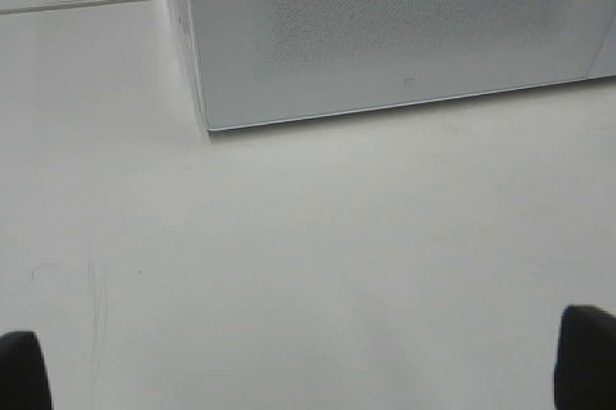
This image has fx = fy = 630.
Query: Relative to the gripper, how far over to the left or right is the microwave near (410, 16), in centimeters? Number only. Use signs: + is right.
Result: +8.8
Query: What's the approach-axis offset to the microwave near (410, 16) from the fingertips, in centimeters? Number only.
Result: 41.2
